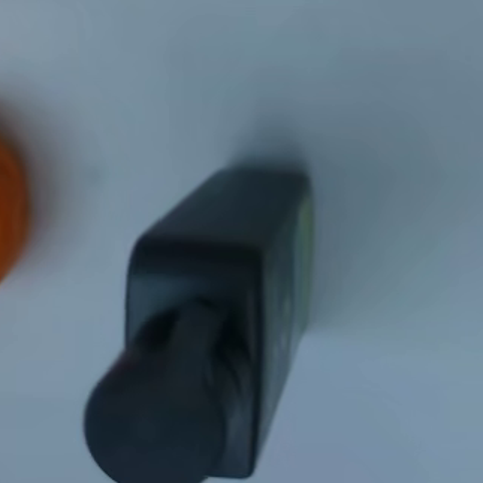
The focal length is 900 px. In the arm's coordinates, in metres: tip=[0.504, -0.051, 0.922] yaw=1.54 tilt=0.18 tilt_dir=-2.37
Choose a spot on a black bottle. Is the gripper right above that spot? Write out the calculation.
Black bottle: pixel (204, 334)
Spot straight below the gripper: (338, 156)
Gap right in the image ≈ -0.025 m
Gap up in the image ≈ -0.016 m
Image right, in the arm's axes = (cos(yaw), sin(yaw)) = (cos(1.54), sin(1.54)) = (0.031, 1.000)
Image up, in the arm's axes = (-sin(yaw), cos(yaw)) = (-1.000, 0.031)
Move = gap right × image right + gap up × image up = -0.025 × (0.031, 1.000) + (-0.016) × (-1.000, 0.031) = (0.015, -0.025) m
New position = tip + move = (0.504, -0.051) + (0.015, -0.025) = (0.519, -0.076) m
Length of the move = √(0.015² + (-0.025)²) = 0.029 m
Lined up (within 0.02 m)? 0.029 ≥ 0.02, so no
